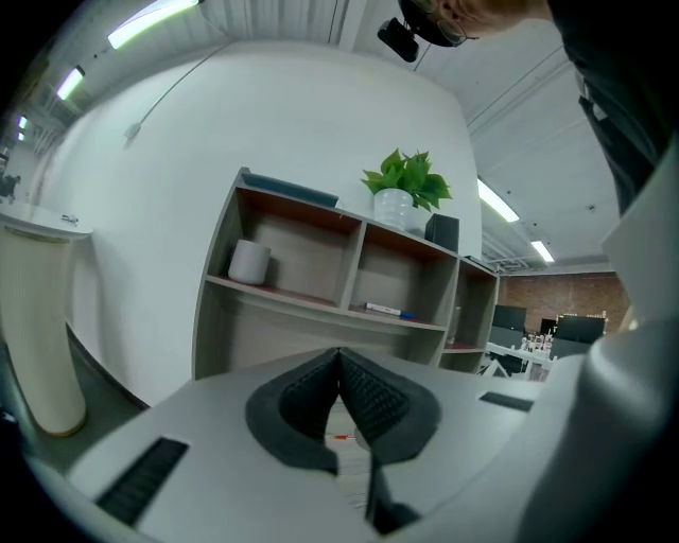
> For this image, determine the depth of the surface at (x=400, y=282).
50.6 cm
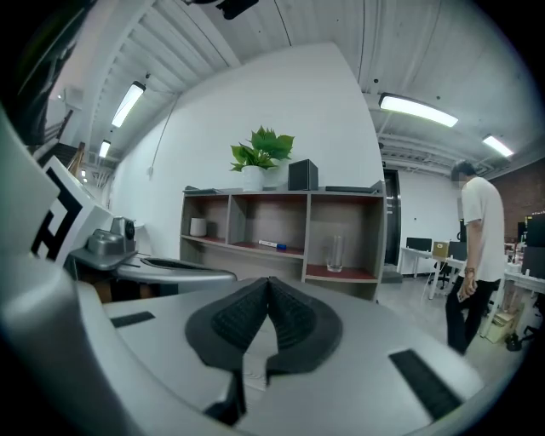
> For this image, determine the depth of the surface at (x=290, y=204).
55.9 cm
